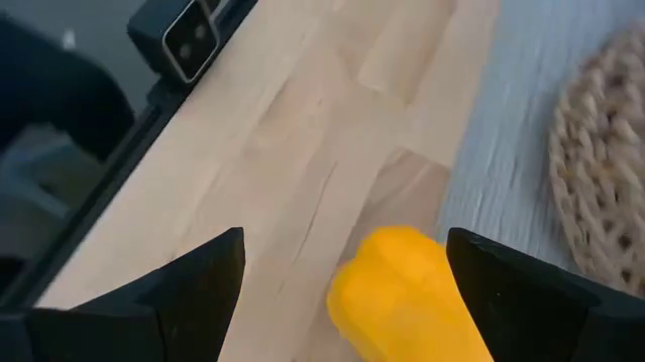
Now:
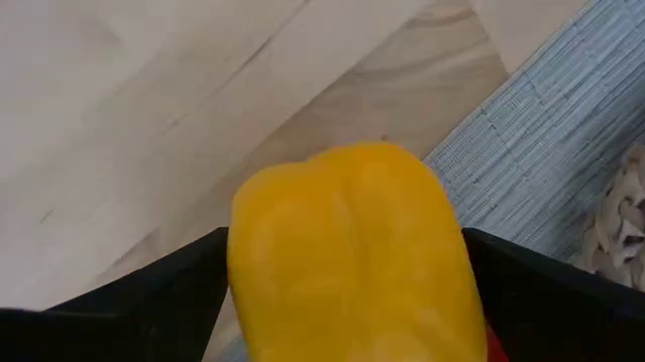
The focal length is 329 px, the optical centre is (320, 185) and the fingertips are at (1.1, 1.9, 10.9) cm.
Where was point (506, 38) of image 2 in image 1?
[436, 154]
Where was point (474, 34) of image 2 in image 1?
[418, 160]
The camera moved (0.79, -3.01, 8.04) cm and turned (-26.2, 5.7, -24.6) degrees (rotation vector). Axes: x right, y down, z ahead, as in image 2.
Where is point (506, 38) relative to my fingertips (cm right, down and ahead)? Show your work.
Match in image 1: (436, 154)
Lens distortion: small
Without the rotation = (436, 154) rotated by (26.2, -5.7, 24.6) degrees = (449, 46)
Shift in x = 449 - 506 = -57 px
Pixels from centre = 449 - 320 = 129 px
Depth = (focal length · move right - pixels from centre · move ahead) / shift = (329 · 0.79 - 129 · 8.04) / (-57) = (259.91 - 1037.16) / (-57) = -777.25 / (-57) = 13.6 cm
Right of the camera = (x - centre x) · depth / focal length = (506 - 320) · 13.6 / 329 = 7.7 cm
Down from the camera = (y - centre y) · depth / focal length = (38 - 185) · 13.6 / 329 = -6.1 cm
Offset = (right, down, depth) - fingertips = (7.7, -6.1, 13.6) - (1.1, 1.9, 10.9) = (6.6, -8.0, 2.7) cm
Would closing now pinch that exact spot? no
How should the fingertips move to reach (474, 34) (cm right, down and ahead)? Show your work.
Match in image 1: (418, 160)
Lens distortion: small
Without the rotation = (418, 160) rotated by (26.2, -5.7, 24.6) degrees = (429, 43)
Shift in x = 429 - 474 = -45 px
Pixels from centre = 429 - 320 = 109 px
Depth = (focal length · move right - pixels from centre · move ahead) / shift = (329 · 0.79 - 109 · 8.04) / (-45) = (259.91 - 876.36) / (-45) = -616.45 / (-45) = 13.7 cm
Right of the camera = (x - centre x) · depth / focal length = (474 - 320) · 13.7 / 329 = 6.4 cm
Down from the camera = (y - centre y) · depth / focal length = (34 - 185) · 13.7 / 329 = -6.3 cm
Offset = (right, down, depth) - fingertips = (6.4, -6.3, 13.7) - (1.1, 1.9, 10.9) = (5.3, -8.2, 2.8) cm
Would closing now pinch that exact spot? no
